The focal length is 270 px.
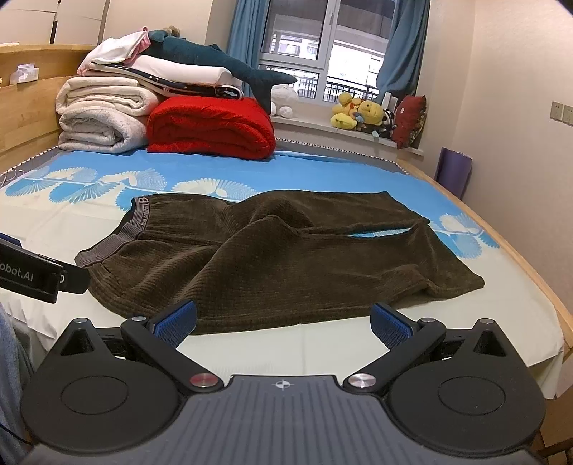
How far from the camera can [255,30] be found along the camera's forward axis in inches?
66.62

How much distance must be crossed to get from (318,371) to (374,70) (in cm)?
259.7

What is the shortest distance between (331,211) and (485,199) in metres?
1.09

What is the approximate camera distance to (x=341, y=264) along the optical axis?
0.53 metres

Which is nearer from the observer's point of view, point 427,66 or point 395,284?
point 395,284

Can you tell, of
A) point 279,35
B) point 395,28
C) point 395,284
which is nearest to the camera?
point 395,284

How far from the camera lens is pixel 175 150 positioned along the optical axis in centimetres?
106.7

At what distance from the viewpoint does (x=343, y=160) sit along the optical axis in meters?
1.31

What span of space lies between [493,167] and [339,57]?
66.72 inches

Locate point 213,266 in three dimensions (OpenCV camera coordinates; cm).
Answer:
(-11.1, 4.0, 41.6)

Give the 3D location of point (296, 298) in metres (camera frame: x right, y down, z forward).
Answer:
(0.021, 0.092, 0.426)

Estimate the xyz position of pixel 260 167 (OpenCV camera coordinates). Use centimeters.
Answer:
(-9.2, -29.6, 104.6)

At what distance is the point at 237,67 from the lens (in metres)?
1.09

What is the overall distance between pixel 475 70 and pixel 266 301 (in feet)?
6.35

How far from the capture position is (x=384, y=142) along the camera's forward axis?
154.6 centimetres

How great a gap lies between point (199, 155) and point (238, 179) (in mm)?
331

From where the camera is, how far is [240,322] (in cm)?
36.1

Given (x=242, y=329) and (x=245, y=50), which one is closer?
(x=242, y=329)

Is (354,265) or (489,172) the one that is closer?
(354,265)

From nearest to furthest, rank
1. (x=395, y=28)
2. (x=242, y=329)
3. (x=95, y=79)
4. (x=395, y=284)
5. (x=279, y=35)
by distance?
1. (x=242, y=329)
2. (x=395, y=284)
3. (x=95, y=79)
4. (x=395, y=28)
5. (x=279, y=35)

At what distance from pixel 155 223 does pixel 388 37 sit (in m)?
2.40

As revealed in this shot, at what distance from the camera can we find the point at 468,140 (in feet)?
4.29

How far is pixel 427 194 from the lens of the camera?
107.8cm
